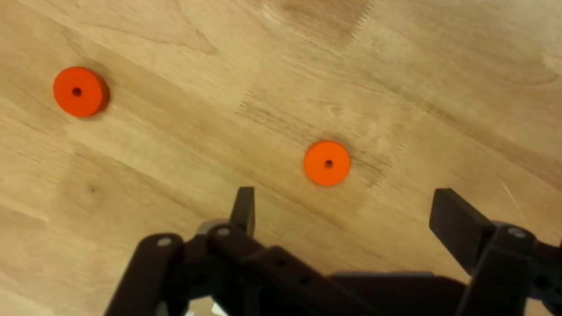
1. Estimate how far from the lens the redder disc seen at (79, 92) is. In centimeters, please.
24.9 centimeters
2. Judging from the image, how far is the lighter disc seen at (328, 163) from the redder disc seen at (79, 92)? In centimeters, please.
19.8 centimeters
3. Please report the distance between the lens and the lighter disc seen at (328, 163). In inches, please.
10.7 inches
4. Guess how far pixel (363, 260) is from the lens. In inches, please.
11.7 inches
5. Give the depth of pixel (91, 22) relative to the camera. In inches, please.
9.6 inches
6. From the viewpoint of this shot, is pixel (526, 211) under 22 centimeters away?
No
